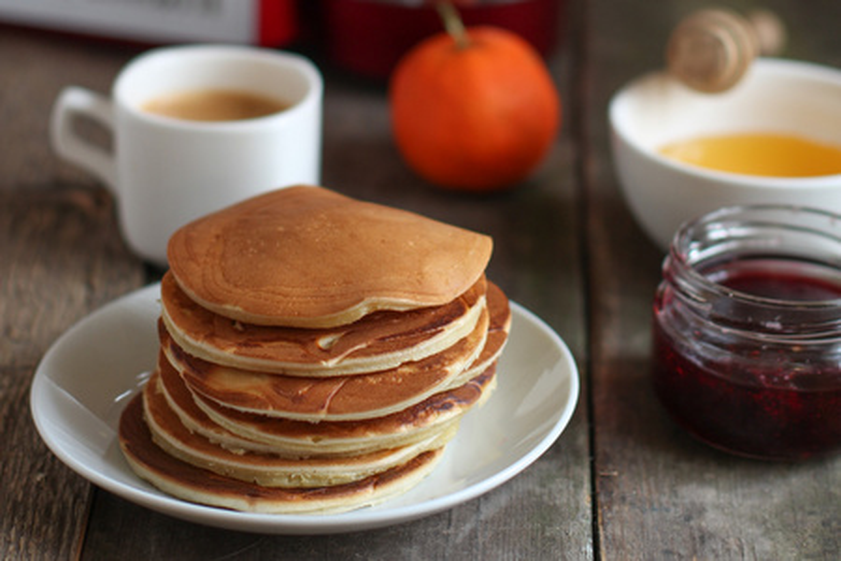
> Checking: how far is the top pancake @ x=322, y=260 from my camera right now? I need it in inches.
20.4 inches.
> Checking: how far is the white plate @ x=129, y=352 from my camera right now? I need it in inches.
22.9 inches.
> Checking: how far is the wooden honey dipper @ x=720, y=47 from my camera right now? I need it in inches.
27.2 inches.
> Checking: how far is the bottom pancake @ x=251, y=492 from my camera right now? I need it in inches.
19.9 inches.
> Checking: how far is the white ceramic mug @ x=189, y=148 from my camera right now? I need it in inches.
25.6 inches.
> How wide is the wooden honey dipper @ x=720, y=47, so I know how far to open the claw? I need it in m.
0.033 metres.
